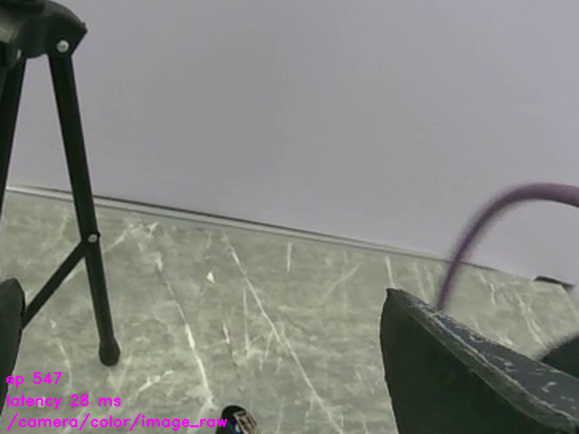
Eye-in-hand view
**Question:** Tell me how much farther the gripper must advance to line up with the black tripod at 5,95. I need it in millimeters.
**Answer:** 174

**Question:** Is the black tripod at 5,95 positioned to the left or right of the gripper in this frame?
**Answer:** left

